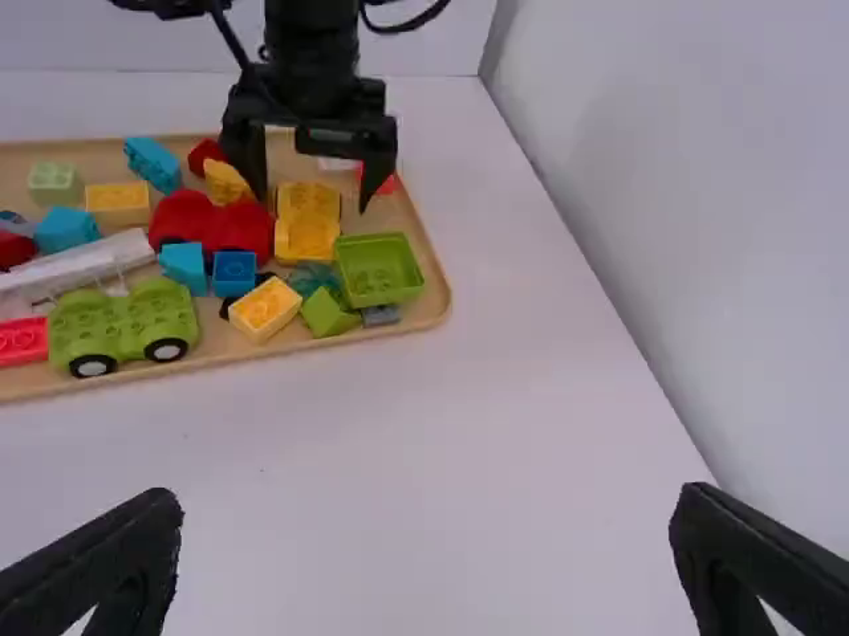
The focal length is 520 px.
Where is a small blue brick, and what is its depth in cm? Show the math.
Position in the image: (235, 274)
Opposite edges: (211, 273), (258, 273)
Apparent size = 258 - 211 = 47 px
Real size ≈ 3.6 cm
Depth = focal length * real size / apparent size = 520 * 3.6 / 47 = 39.8 cm
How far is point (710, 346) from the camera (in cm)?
44.6
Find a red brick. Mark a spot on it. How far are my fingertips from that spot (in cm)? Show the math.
Where the fingertips would meet: at (429, 514), depth ≈ 9.5 cm
Red brick: at (23, 339), depth ≈ 36.3 cm
Forward = object depth - fingertip depth = 36.3 - 9.5 = 26.8 cm
Right of the fingertips ≈ -28.5 cm
Down from the fingertips ≈ -2.4 cm
Distance = sqrt(forward^2 + right^2 + down^2) = sqrt(26.8^2 + (-28.5)^2 + (-2.4)^2) = 39.2 cm
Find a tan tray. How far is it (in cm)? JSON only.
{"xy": [437, 296], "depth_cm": 47.5}
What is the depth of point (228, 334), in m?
0.410
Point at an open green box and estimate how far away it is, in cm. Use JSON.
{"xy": [378, 269], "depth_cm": 44.3}
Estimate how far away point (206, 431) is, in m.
0.367
